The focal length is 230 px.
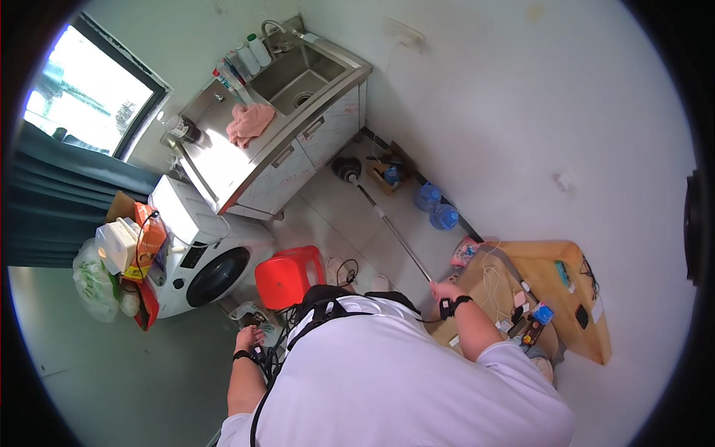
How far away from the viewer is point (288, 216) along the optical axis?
57.19 inches

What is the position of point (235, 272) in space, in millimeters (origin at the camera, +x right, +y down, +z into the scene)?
(-690, 264, 1190)

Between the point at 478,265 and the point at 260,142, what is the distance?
1.18 meters

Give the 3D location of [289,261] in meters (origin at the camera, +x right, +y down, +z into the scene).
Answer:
(-0.302, 0.160, 1.036)

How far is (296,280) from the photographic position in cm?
101.4

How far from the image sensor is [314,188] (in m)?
1.42

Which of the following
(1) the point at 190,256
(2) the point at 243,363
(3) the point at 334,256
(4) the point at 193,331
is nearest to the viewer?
(2) the point at 243,363

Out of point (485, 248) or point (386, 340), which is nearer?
point (386, 340)

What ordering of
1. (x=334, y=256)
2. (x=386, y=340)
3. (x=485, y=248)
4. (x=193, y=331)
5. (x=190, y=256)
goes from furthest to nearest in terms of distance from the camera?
(x=334, y=256) > (x=485, y=248) > (x=193, y=331) > (x=190, y=256) > (x=386, y=340)

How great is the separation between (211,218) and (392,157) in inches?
41.01

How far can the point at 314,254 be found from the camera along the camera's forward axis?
4.442ft

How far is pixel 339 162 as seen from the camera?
4.630 feet

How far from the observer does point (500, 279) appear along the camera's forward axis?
38.26 inches

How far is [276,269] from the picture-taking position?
3.323 feet

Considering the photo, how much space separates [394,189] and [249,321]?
1213mm

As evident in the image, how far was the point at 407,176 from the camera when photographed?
134.1 cm

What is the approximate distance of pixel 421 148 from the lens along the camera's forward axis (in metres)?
1.07

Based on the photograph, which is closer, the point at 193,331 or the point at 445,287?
the point at 445,287

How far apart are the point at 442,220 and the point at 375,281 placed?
21.24 inches

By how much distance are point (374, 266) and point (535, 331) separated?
1.11 meters

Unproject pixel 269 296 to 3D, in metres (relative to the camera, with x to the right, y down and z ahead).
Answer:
(-0.406, 0.331, 1.017)

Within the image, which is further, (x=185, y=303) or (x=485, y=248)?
(x=485, y=248)

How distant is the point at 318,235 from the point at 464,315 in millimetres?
1074
